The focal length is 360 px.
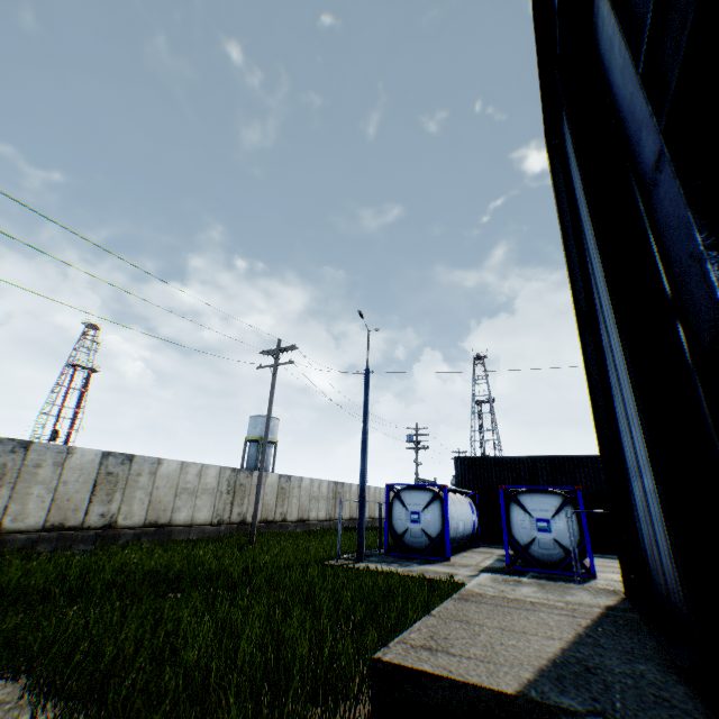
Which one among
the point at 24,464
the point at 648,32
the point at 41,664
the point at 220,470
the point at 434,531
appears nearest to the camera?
the point at 648,32

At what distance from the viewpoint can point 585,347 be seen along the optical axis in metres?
8.77

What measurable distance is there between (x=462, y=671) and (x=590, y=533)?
22.3m

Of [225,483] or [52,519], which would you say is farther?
[225,483]

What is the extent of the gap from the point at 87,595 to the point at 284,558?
7066mm

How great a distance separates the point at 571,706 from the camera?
3.21m

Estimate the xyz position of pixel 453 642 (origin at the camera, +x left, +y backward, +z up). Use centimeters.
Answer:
(-120, -460, -362)

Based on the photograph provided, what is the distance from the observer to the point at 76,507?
13.5 metres

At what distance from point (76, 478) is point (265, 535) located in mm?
9450

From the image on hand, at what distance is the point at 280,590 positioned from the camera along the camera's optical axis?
28.1 ft

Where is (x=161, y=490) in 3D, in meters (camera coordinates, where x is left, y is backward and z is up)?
(9.08, -16.47, -6.00)

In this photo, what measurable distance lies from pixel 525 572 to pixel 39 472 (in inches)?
698

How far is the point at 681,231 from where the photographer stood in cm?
451

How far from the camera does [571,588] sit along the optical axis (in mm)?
8195

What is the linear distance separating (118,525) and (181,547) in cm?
308

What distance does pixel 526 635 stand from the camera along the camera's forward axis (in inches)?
196

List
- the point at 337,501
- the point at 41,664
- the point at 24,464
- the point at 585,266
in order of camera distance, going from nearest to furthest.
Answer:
the point at 41,664 < the point at 585,266 < the point at 24,464 < the point at 337,501

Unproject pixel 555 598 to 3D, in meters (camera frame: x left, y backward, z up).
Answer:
(-3.91, -7.17, -4.76)

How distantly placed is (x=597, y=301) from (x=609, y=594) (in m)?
6.33

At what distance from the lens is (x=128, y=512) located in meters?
15.1

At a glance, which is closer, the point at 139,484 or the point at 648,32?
the point at 648,32

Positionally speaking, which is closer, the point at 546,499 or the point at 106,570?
the point at 106,570

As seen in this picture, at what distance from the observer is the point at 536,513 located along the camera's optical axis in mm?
14031
